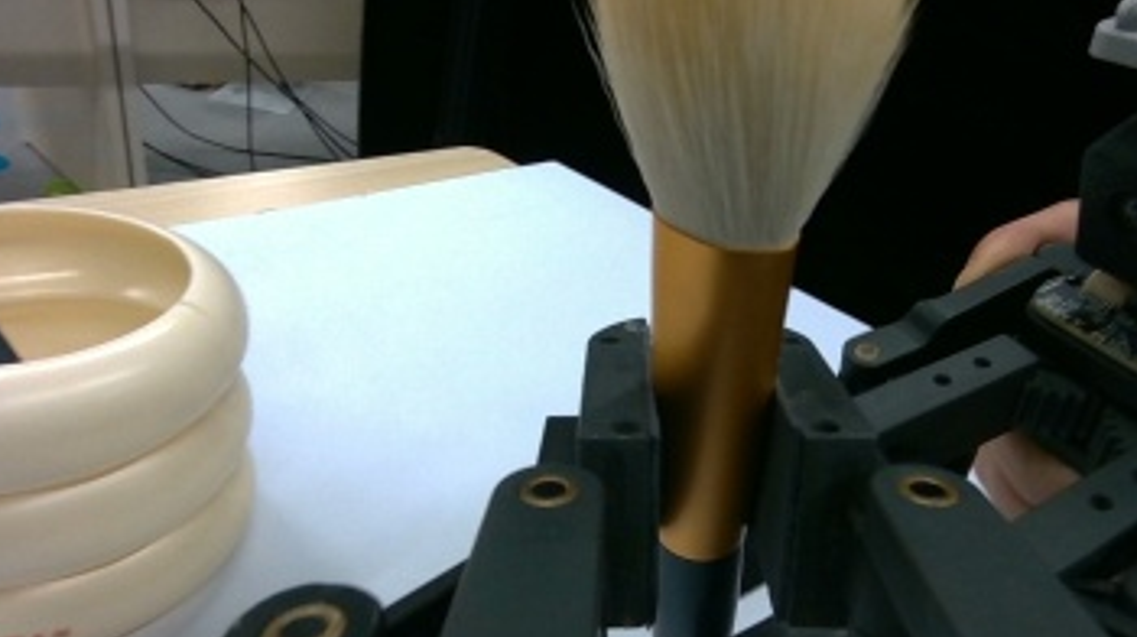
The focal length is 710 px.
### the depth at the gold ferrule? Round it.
~8cm

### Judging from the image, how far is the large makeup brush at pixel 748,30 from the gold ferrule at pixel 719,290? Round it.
~3cm

